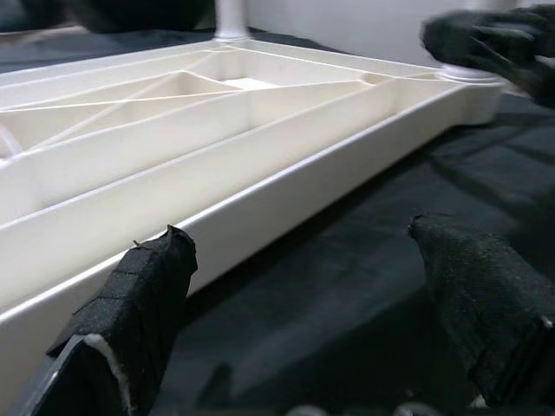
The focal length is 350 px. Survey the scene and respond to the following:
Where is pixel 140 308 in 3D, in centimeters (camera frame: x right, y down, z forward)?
(-2.8, 2.0, 7.0)

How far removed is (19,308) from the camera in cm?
9.5

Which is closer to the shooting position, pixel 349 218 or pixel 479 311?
pixel 479 311

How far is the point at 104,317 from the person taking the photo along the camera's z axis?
0.06 meters

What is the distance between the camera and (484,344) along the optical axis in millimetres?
72

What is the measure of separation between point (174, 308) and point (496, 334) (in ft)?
0.24

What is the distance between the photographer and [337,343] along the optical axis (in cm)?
14.6

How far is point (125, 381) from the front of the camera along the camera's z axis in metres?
0.07

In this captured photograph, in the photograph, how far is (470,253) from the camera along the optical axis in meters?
0.08

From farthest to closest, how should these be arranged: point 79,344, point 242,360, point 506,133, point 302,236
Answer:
point 506,133 > point 302,236 > point 242,360 > point 79,344

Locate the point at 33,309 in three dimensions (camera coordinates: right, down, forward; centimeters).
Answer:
(-6.8, 2.9, 9.6)

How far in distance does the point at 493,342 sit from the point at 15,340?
0.12 metres

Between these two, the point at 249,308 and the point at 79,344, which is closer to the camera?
the point at 79,344

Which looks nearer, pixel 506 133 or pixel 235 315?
pixel 235 315

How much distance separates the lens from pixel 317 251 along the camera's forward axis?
0.615 feet

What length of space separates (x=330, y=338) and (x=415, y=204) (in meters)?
0.12

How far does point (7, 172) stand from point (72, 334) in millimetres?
145

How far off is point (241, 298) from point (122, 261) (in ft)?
0.29

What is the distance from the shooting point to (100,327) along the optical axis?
0.06 meters

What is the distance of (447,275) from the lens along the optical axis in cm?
8.7

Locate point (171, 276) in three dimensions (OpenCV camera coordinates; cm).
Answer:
(-2.6, 1.7, 8.5)

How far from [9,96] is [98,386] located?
12.25 inches

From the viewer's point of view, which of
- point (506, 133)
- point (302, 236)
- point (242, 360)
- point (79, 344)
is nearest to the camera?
point (79, 344)
